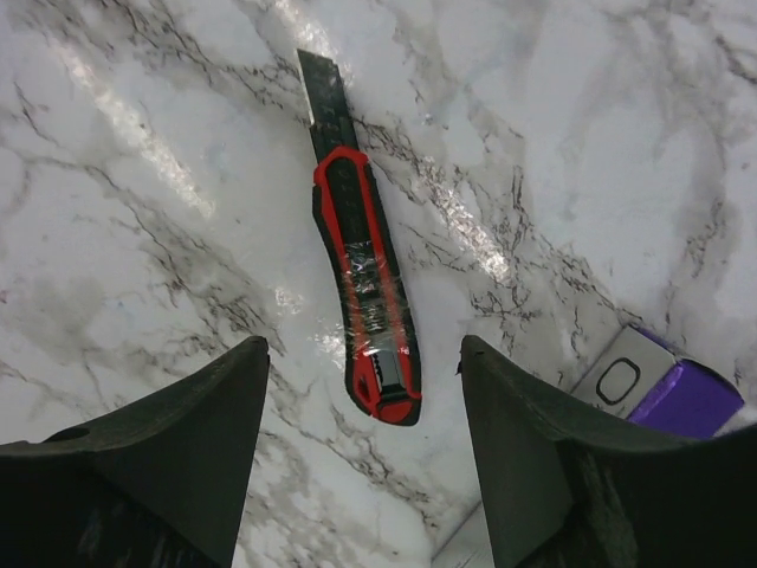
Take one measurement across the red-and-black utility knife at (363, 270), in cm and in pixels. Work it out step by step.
Real size ~ 18.2 cm
Endpoints: (323, 57), (392, 422)
Apparent size = sqrt((392 - 323)**2 + (422 - 57)**2) = 371 px
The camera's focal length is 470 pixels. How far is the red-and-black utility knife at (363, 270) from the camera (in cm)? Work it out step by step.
Distance from the camera = focal length * real size / apparent size = 470 * 18.2 / 371 = 23.1 cm
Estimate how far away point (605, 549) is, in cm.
6.0
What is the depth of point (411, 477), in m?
0.273
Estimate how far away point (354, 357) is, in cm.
23.7
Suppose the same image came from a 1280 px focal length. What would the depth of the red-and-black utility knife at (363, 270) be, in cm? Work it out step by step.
Distance from the camera = focal length * real size / apparent size = 1280 * 18.2 / 371 = 62.8 cm
